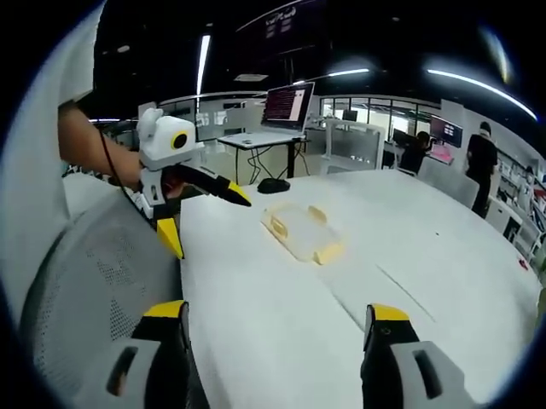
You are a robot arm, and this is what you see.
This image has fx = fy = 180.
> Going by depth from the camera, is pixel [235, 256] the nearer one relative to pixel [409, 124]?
Yes.
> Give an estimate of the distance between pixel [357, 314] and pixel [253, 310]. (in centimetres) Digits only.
14.2
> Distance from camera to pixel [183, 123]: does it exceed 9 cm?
Yes.
